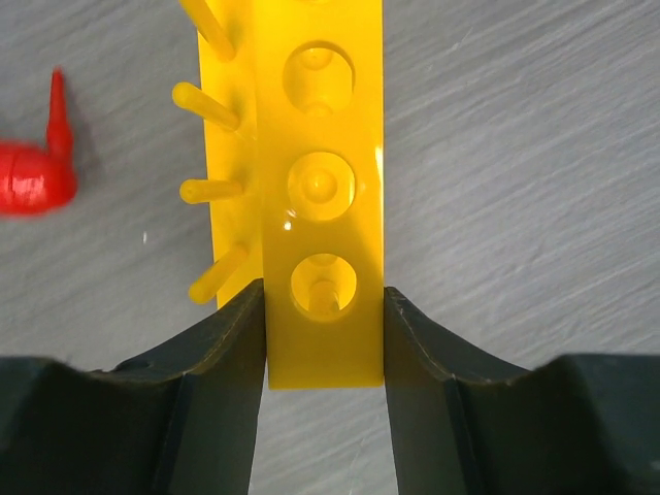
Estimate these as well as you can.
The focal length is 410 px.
The distance from the surface at x=551, y=245 to the surface at x=212, y=217 is 7.2in.
The distance between the lens and the surface at x=180, y=455 is 2.5in.
Of the surface at x=31, y=113 and the surface at x=179, y=432, the one with the larger depth is the surface at x=31, y=113.
